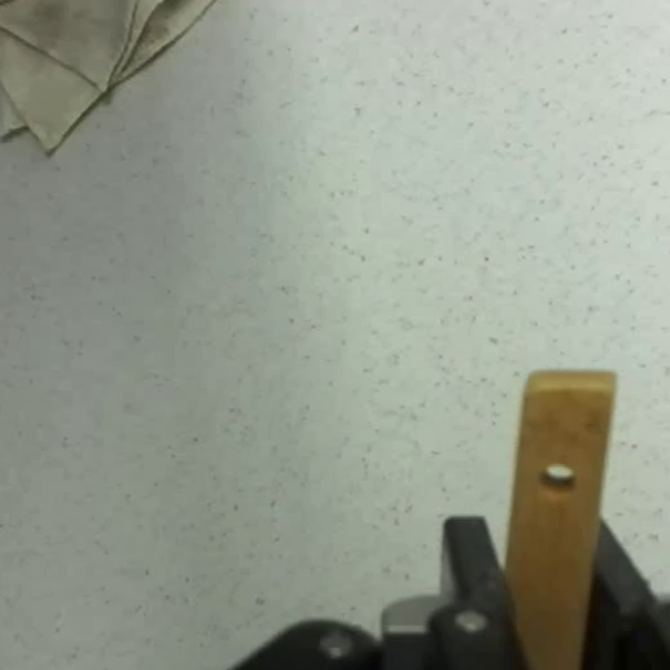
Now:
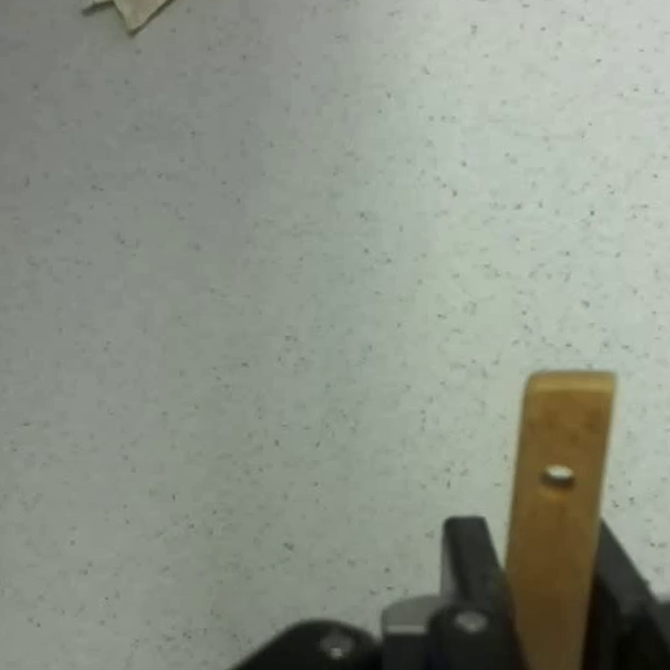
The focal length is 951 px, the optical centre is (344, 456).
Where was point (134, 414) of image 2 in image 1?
[99, 500]
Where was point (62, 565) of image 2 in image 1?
[52, 652]
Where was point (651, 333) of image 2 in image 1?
[554, 359]
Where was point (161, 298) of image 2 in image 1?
[110, 390]
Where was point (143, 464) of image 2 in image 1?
[114, 546]
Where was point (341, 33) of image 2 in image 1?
[240, 128]
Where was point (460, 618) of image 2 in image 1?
on the gripper
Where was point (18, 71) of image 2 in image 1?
out of view
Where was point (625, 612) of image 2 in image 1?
on the gripper
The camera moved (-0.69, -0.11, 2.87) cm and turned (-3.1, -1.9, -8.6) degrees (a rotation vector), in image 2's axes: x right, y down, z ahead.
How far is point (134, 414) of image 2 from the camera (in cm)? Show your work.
In image 1: (99, 500)
Lens distortion: small
Corrected for the turn = (99, 500) rotated by (3.1, 1.9, 8.6) degrees = (132, 414)
Parallax in x = 132 − 134 = -2 px, too small to triangulate
Depth ≈ 37.2 cm
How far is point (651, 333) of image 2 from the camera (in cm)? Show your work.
In image 1: (554, 359)
Lens distortion: small
Corrected for the turn = (554, 359) rotated by (3.1, 1.9, 8.6) degrees = (605, 341)
Parallax in x = 605 − 651 = -46 px
Pixels from centre = 605 − 344 = 261 px
Depth = (focal length × move right − pixels from centre × move ahead) ÷ parallax = (951 × (-0.69) − 261 × 2.87) ÷ (-46) = (-656.19 − 749.07) ÷ (-46) = -1405.26 ÷ (-46) = 30.5 cm
